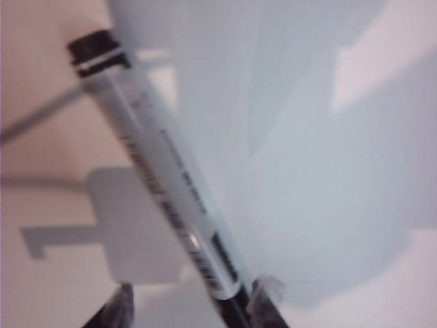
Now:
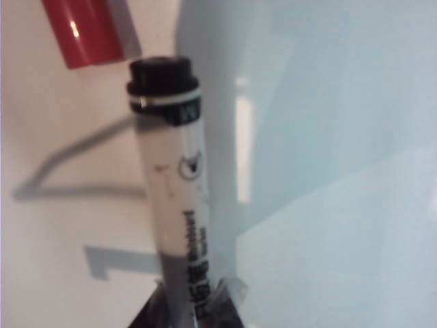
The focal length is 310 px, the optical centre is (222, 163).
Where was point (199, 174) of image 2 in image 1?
moved
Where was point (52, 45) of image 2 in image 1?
out of view
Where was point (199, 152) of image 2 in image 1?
moved
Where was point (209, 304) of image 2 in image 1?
on the gripper
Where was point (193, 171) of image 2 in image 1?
moved
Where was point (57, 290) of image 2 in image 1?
out of view
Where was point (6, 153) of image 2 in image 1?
out of view
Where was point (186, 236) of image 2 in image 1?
moved
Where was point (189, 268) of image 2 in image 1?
moved
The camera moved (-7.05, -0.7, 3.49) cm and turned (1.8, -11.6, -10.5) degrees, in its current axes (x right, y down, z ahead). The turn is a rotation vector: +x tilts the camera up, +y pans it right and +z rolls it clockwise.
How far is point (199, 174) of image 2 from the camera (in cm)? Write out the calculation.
In image 1: it moved, so can't triangulate
Depth: about 7.5 cm
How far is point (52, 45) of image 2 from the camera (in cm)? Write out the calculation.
In image 1: out of view, so can't triangulate
Depth: about 9.4 cm
